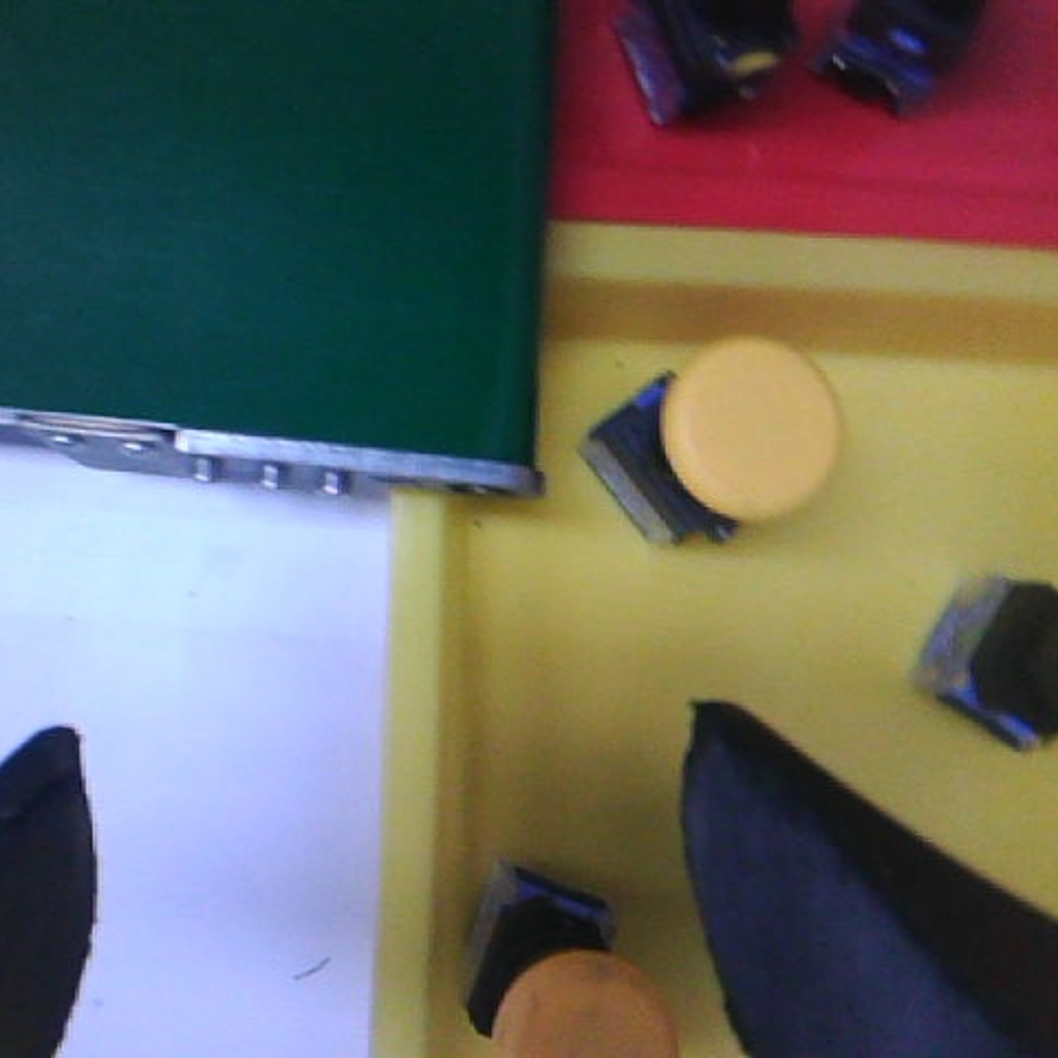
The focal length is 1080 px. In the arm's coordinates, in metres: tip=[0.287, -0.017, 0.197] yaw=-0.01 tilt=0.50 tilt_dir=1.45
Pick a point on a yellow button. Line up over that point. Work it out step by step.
Yellow button: pixel (750, 417)
Spot straight below the gripper: (361, 713)
Error right in the image ≈ 0.079 m
Error up in the image ≈ 0.064 m
Image right, in the arm's axes = (cos(yaw), sin(yaw)) = (cos(-0.01), sin(-0.01)) = (1.000, -0.010)
Image up, in the arm's axes = (-sin(yaw), cos(yaw)) = (0.010, 1.000)
Move = error right × image right + error up × image up = 0.079 × (1.000, -0.010) + 0.064 × (0.010, 1.000) = (0.080, 0.063) m
Target = tip + move = (0.287, -0.017) + (0.080, 0.063) = (0.367, 0.046) m
Distance to move = √(0.080² + 0.063²) = 0.102 m
Lined up to begin with (within 0.02 m)? 0.102 ≥ 0.02, so no
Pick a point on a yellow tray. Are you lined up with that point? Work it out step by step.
Yellow tray: pixel (558, 640)
Spot straight below the gripper: (361, 713)
Error right in the image ≈ 0.054 m
Error up in the image ≈ 0.020 m
Image right, in the arm's axes = (cos(yaw), sin(yaw)) = (cos(-0.01), sin(-0.01)) = (1.000, -0.010)
Image up, in the arm's axes = (-sin(yaw), cos(yaw)) = (0.010, 1.000)
Move = error right × image right + error up × image up = 0.054 × (1.000, -0.010) + 0.020 × (0.010, 1.000) = (0.054, 0.019) m
Target = tip + move = (0.287, -0.017) + (0.054, 0.019) = (0.341, 0.002) m
Distance to move = √(0.054² + 0.019²) = 0.057 m
Lined up (within 0.02 m)? 0.057 ≥ 0.02, so no
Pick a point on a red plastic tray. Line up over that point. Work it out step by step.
Red plastic tray: pixel (990, 164)
Spot straight below the gripper: (361, 713)
Error right in the image ≈ 0.182 m
Error up in the image ≈ 0.153 m
Image right, in the arm's axes = (cos(yaw), sin(yaw)) = (cos(-0.01), sin(-0.01)) = (1.000, -0.010)
Image up, in the arm's axes = (-sin(yaw), cos(yaw)) = (0.010, 1.000)
Move = error right × image right + error up × image up = 0.182 × (1.000, -0.010) + 0.153 × (0.010, 1.000) = (0.184, 0.151) m
Target = tip + move = (0.287, -0.017) + (0.184, 0.151) = (0.471, 0.134) m
Distance to move = √(0.184² + 0.151²) = 0.238 m
Lined up to begin with (within 0.02 m)? 0.238 ≥ 0.02, so no
